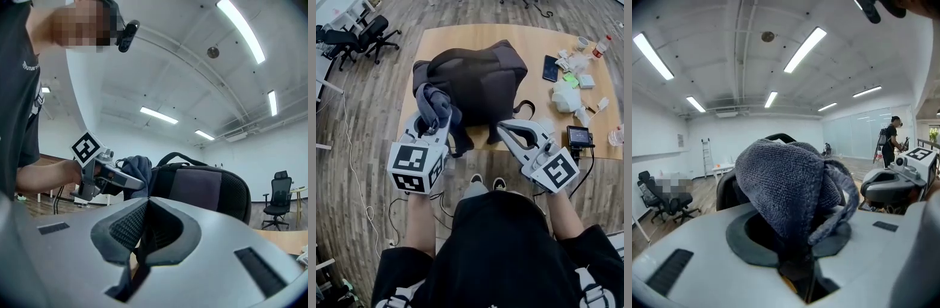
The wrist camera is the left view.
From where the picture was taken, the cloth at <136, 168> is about 20.8 cm away.
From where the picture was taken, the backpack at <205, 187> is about 13.7 cm away.
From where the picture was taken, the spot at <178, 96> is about 245.3 cm away.
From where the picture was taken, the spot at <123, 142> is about 334.1 cm away.
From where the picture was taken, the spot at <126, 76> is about 186.0 cm away.
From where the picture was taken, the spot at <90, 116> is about 198.0 cm away.
